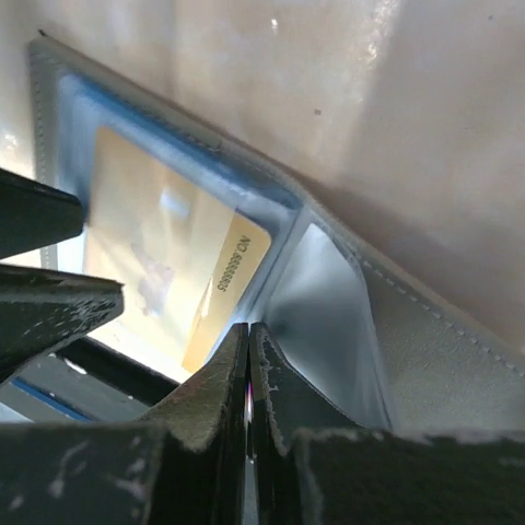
**How much does the wrist need to advance for the fingertips to be even with the gold card, in inches? Return JSON.**
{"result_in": 0.5}

**Is the gold card on the gripper's line, within 0.6 in? Return JSON.**
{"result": false}

**Sideways distance, fingertips to the card holder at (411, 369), in inches? Return JSON. Use signs: + is right.**
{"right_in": 1.6}

